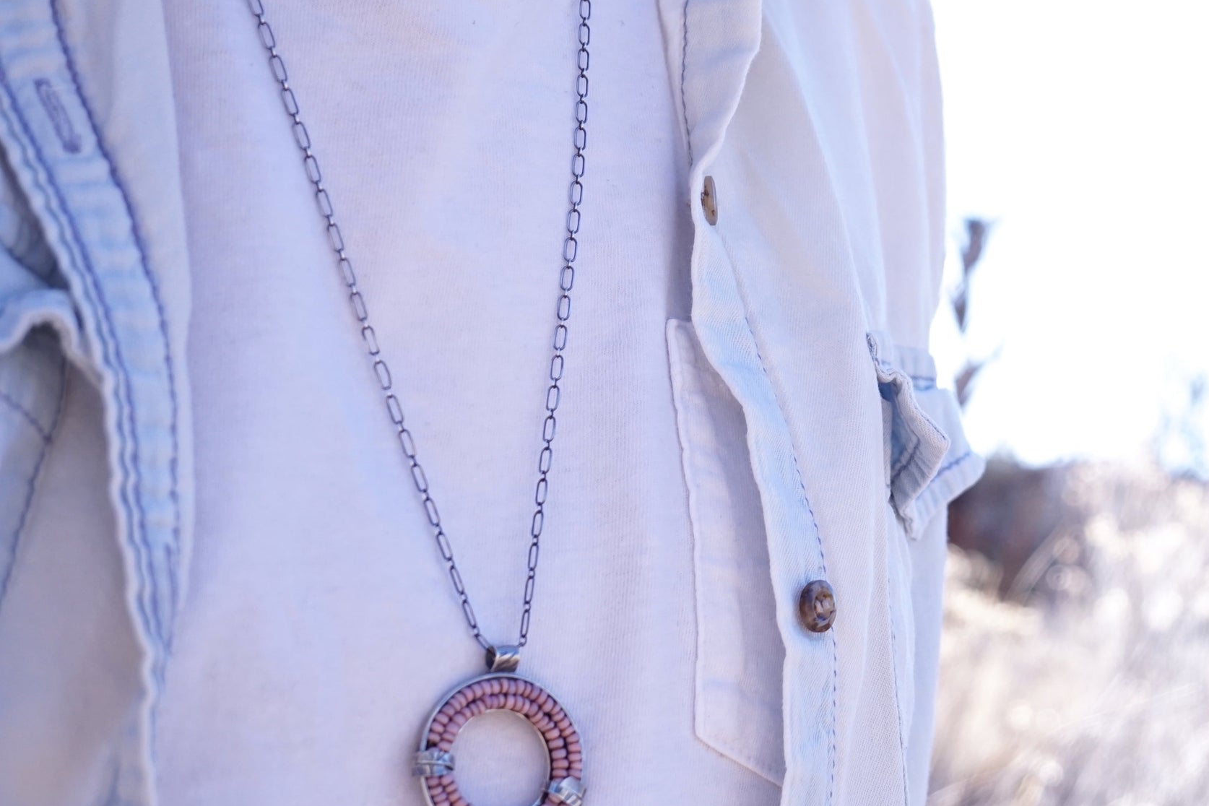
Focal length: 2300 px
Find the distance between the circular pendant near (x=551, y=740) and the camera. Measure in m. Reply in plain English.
Measured from the camera, the circular pendant near (x=551, y=740) is 0.51 m away.
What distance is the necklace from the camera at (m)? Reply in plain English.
The photo places the necklace at a depth of 0.51 m.
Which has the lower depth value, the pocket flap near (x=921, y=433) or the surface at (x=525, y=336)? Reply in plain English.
Of the pocket flap near (x=921, y=433) and the surface at (x=525, y=336), the camera is closer to the surface at (x=525, y=336).
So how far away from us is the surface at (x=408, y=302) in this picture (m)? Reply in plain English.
Along the camera's viewing axis, the surface at (x=408, y=302) is 0.53 m out.
